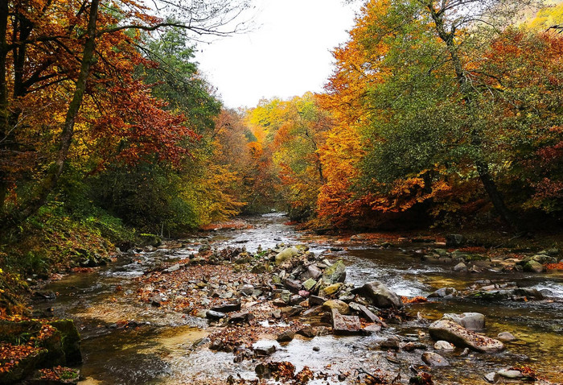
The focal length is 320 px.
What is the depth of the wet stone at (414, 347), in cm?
473.8
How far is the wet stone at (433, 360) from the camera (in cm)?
430.1
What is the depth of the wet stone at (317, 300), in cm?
714.5
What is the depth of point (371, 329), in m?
5.56
